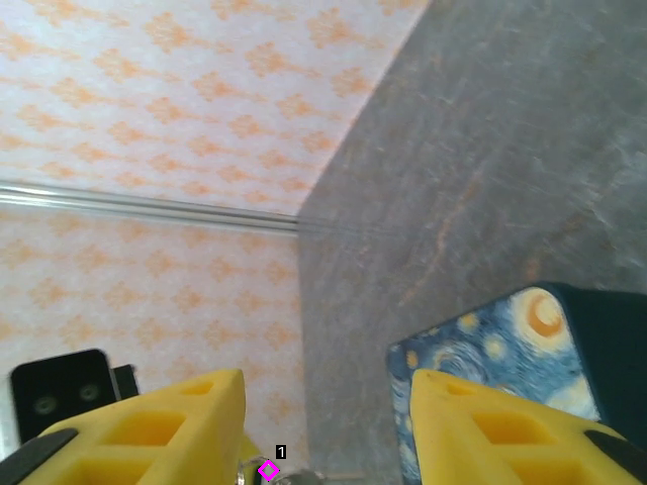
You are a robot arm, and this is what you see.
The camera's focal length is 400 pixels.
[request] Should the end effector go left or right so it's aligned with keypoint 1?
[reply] Left.
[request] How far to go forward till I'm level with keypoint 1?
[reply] 1.0 in.
